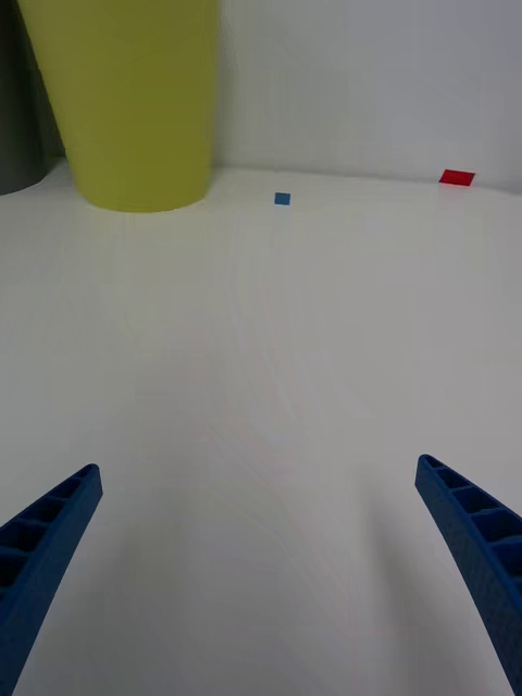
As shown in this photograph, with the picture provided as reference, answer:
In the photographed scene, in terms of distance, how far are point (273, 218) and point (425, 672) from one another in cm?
42.2

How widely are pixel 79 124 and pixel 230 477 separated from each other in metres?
0.38

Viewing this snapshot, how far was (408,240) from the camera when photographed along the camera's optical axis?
456 millimetres

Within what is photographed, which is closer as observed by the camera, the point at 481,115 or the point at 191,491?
the point at 191,491

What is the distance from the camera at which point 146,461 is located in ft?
0.74

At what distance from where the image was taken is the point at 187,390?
0.875 ft

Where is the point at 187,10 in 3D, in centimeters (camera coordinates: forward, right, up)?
(36.3, -5.9, 29.3)

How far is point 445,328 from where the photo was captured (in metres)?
0.33

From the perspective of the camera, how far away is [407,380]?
0.939 feet

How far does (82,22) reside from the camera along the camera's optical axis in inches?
13.70

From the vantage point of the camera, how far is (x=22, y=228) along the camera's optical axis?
1.400ft

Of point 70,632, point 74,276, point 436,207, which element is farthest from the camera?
point 436,207

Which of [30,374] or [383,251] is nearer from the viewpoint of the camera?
[30,374]

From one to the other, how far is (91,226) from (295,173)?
0.31 meters

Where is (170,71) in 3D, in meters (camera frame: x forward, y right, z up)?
(0.388, -0.079, 0.257)

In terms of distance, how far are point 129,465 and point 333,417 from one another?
0.12 meters

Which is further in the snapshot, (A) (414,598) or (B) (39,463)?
(B) (39,463)

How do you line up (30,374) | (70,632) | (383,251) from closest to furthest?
(70,632), (30,374), (383,251)

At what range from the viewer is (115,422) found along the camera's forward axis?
0.24 m

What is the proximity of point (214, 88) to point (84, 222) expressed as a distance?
0.20 m

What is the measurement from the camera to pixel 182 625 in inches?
6.61

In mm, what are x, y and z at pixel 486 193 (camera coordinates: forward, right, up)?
(590, 321, 221)

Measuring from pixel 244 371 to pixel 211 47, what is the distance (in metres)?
0.34
